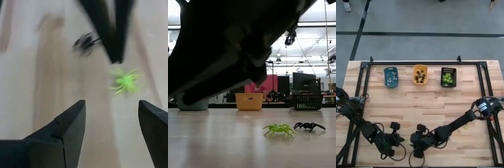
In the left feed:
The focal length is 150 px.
Is the green spider located at (126,81) on the gripper's right or left side?
Answer:
Right.
As viewed from the wrist camera, by how much is the green spider located at (126,81) above or below the gripper's line? Answer in cm.
Answer:
Up: 0.4 centimetres.
If the hand keeps moving straight where it points, how far until the fingertips are level with the green spider located at (126,81)? Answer in cm.
Answer:
~4.8 centimetres.
